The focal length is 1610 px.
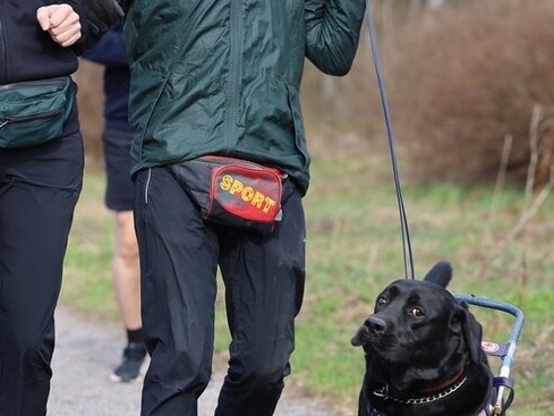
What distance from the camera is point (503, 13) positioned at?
1717 cm

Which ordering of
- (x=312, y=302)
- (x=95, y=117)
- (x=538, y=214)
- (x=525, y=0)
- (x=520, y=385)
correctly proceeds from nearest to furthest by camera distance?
(x=520, y=385) → (x=312, y=302) → (x=538, y=214) → (x=525, y=0) → (x=95, y=117)

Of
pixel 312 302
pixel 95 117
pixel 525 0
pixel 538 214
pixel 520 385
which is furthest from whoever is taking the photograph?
pixel 95 117

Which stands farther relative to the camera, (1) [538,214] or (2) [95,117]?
(2) [95,117]

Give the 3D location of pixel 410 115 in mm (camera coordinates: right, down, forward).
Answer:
(1462, -1016, 17578)

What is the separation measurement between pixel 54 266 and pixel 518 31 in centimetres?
1237

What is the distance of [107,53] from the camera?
7.52 m

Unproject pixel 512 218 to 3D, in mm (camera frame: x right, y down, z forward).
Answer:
(2103, 91, 14342)

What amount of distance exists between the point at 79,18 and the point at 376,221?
33.9 feet

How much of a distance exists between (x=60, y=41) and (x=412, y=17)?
1671 cm

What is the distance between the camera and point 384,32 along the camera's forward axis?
2186 centimetres

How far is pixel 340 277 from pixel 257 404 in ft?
20.7

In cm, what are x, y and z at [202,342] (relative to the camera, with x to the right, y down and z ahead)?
(-22, 39, 469)

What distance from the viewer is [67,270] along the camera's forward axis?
12.4 m

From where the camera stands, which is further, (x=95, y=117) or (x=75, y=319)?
(x=95, y=117)

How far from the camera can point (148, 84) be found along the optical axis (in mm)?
4722

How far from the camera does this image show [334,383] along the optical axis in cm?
789

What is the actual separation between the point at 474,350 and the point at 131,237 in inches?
143

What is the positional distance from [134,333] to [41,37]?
380 cm

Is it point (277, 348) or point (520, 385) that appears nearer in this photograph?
point (277, 348)

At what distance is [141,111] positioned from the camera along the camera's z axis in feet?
15.6

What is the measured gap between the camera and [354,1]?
15.8ft

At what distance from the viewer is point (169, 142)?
4.63 m
